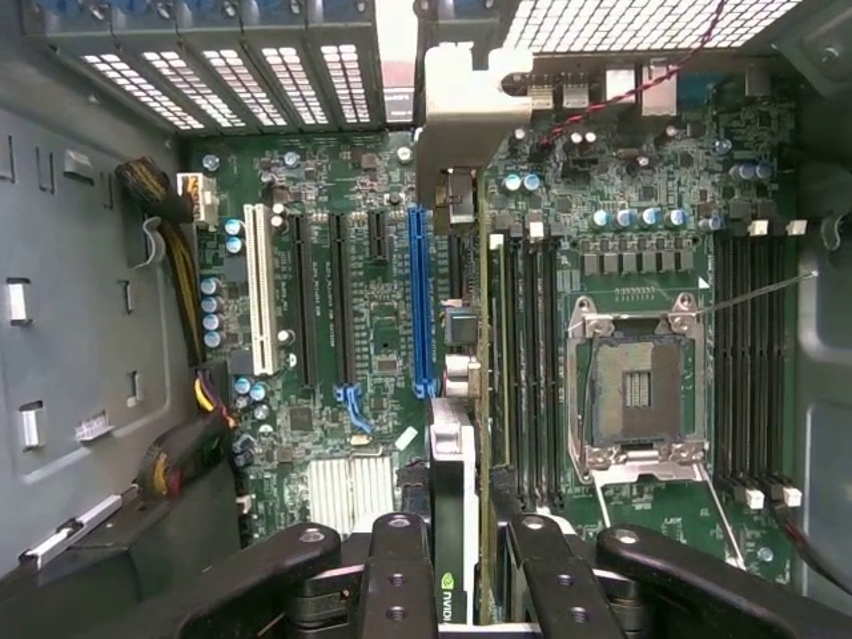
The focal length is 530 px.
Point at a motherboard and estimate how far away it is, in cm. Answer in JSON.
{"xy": [648, 220], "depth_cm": 27.0}
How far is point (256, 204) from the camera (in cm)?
27.1
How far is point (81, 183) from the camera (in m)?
0.190
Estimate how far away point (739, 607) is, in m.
0.079
